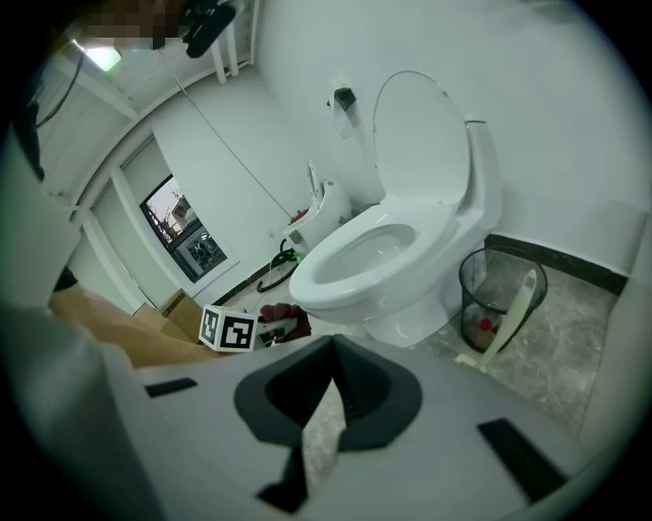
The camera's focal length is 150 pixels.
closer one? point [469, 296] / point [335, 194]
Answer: point [469, 296]
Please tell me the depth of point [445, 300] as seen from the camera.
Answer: 0.461 metres
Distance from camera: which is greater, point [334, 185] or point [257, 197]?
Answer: point [257, 197]
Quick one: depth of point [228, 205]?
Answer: 1.589 metres
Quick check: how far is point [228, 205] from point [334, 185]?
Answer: 1.333 metres
